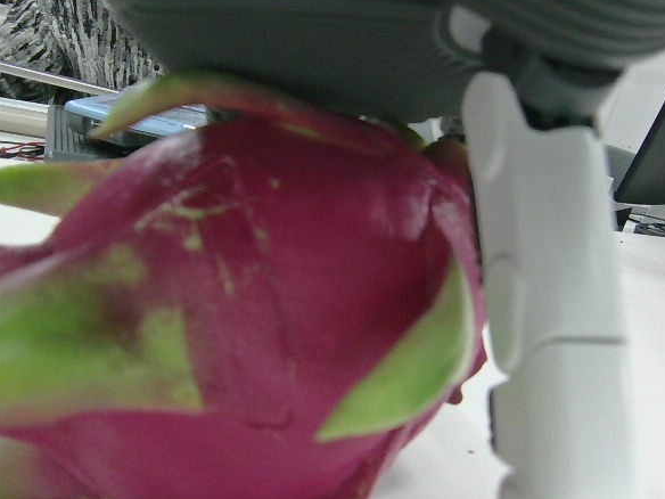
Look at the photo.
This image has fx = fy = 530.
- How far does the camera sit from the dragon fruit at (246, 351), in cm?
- Approx. 8.0 cm
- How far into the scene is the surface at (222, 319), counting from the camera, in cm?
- Approx. 7.9 cm
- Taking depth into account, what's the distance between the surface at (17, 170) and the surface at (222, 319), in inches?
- Approx. 2.9 in
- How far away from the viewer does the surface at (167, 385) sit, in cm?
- Approx. 7.5 cm
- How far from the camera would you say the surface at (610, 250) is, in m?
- Approx. 0.063 m
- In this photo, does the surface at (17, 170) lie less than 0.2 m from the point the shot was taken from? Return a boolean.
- True
